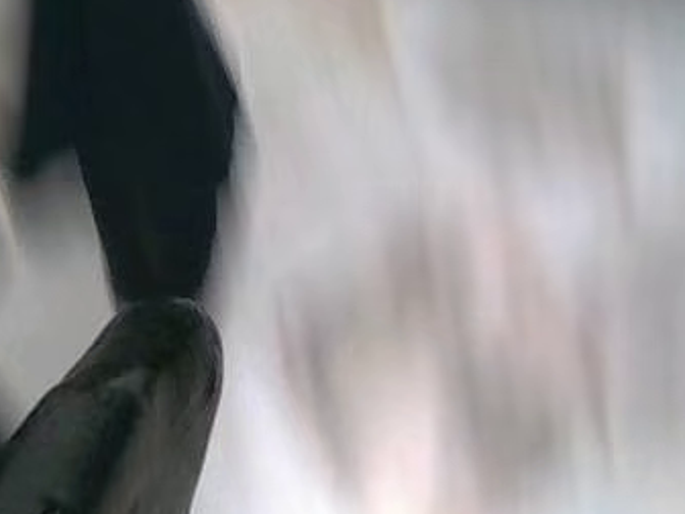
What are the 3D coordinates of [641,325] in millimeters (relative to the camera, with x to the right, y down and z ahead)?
(317, 72, 865)

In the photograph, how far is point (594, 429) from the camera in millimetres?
854

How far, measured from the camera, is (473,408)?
0.850 m

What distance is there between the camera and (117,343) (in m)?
0.081

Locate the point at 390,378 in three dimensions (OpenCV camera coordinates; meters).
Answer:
(0.050, 0.125, 0.848)

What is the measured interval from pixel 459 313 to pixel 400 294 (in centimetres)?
6.5

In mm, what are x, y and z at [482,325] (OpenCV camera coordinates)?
(147, 72, 860)

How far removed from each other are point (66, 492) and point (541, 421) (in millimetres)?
838

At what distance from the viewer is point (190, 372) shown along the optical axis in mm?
87

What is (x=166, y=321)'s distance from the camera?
0.089m

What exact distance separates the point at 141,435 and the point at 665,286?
34.46 inches

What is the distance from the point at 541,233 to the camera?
869mm

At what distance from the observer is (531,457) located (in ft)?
2.773

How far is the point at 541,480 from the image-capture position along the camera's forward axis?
2.761ft

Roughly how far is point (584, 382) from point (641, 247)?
6.13 inches

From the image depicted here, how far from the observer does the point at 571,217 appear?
87.2cm

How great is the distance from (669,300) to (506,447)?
0.768 feet
